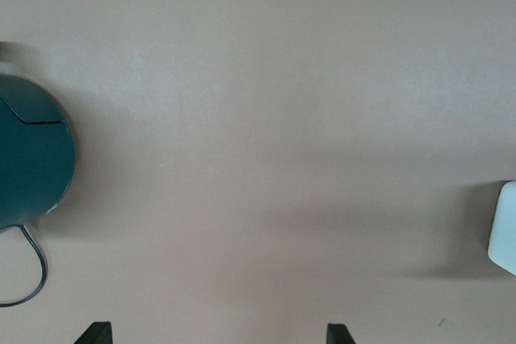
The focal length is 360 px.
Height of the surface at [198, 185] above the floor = 0.000 meters
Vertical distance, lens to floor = 0.590 meters
